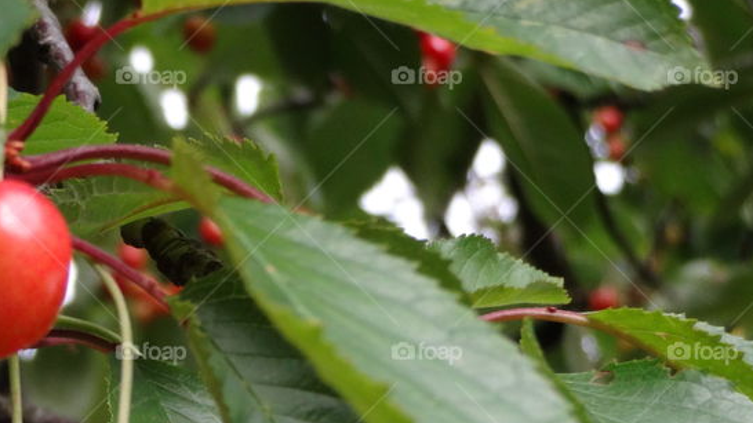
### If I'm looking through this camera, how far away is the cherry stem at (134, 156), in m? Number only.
0.225

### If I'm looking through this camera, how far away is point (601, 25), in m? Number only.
0.221

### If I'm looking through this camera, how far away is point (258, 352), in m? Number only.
0.217

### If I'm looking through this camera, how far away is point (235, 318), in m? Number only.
0.221

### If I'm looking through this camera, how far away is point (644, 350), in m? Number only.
0.266

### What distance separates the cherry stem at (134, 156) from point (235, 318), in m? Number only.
0.023

